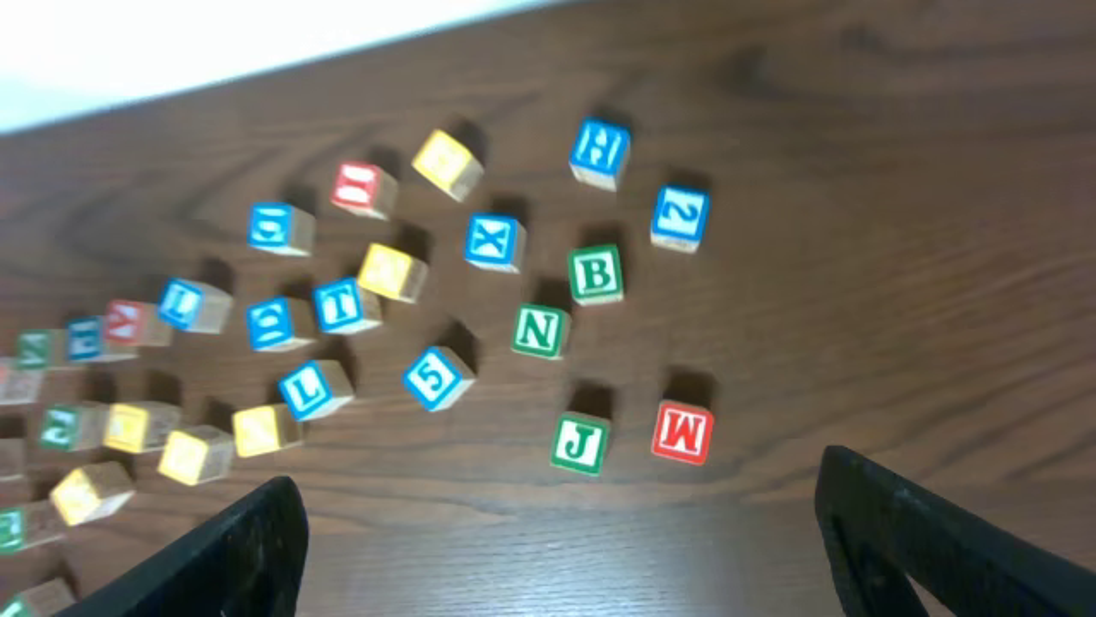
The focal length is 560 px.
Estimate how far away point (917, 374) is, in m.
0.33
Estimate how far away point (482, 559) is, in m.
0.36
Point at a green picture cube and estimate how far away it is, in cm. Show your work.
Location: (579, 444)
Edges: (573, 471), (587, 416)
Apparent size = √((587 - 573)² + (471 - 416)²) = 57 px
Actual size ≈ 3.3 cm
Distance from the camera = focal length · actual size / apparent size = 560 · 3.3 / 57 = 32.4 cm
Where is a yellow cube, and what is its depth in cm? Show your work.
Location: (447, 163)
Edges: (423, 147), (475, 184)
Apparent size = √((475 - 423)² + (184 - 147)²) = 64 px
Actual size ≈ 4.1 cm
Distance from the camera = focal length · actual size / apparent size = 560 · 4.1 / 64 = 35.9 cm
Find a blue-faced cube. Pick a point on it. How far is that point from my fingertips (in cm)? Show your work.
Where the fingertips would meet: pixel (541, 510), depth ≈ 9.5 cm
Blue-faced cube: pixel (439, 376), depth ≈ 34.7 cm
Ahead = object depth - fingertip depth = 34.7 - 9.5 = 25.2 cm
Right of the fingertips ≈ -6.4 cm
Down from the fingertips ≈ 0.9 cm
Distance = √(ahead² + right² + down²) = √(25.2² + (-6.4)² + 0.9²) = 26.0 cm
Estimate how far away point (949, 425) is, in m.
0.32
